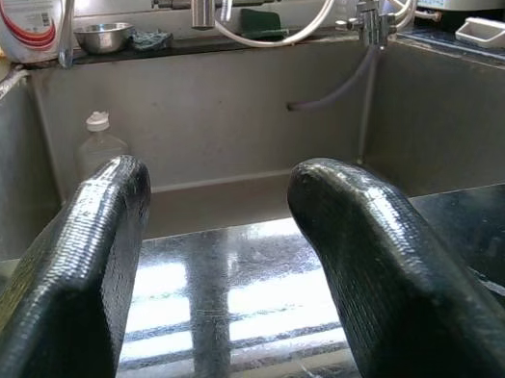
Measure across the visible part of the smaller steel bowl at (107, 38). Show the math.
Actual size: about 7.1 cm
Opposite edges: (76, 38), (128, 38)
Size in pixels = 128 - 76 = 52 px
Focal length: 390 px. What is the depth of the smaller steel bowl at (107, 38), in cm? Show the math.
Distance from the camera = focal length * actual size / size in pixels = 390 * 7.1 / 52 = 53.2 cm
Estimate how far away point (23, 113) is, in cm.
48.4
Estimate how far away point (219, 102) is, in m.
0.60
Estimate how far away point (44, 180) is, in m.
0.53
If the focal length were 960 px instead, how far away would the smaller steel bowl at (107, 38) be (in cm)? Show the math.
Distance from the camera = focal length * actual size / size in pixels = 960 * 7.1 / 52 = 131.1 cm
